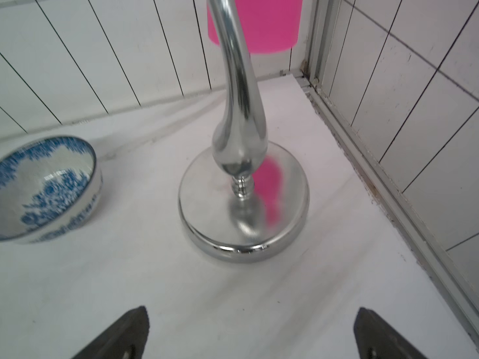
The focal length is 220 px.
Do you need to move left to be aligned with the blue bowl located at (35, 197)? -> Yes
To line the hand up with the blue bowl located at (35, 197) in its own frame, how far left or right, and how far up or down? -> Left by 252mm, down by 25mm
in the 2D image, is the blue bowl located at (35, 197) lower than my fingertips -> No
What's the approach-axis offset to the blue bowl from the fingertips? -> 160mm
